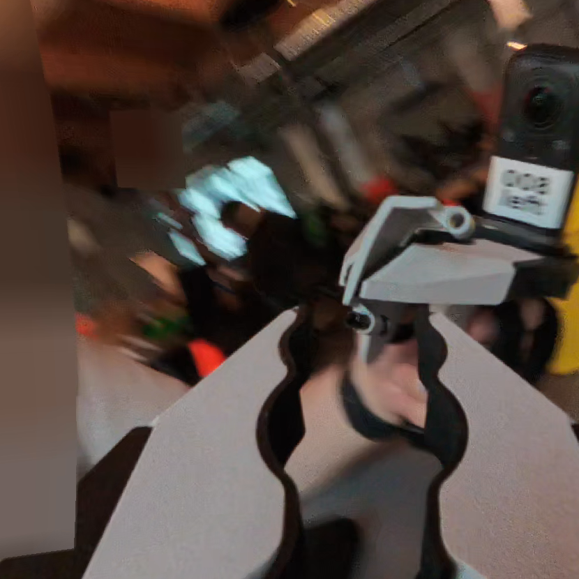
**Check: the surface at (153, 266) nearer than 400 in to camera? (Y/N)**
Y

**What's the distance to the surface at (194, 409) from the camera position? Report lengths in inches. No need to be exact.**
4 in

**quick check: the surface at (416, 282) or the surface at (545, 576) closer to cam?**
the surface at (545, 576)

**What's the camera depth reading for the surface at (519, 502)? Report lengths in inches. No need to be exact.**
3 in

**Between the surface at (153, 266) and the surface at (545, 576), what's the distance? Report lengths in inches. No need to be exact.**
171 in

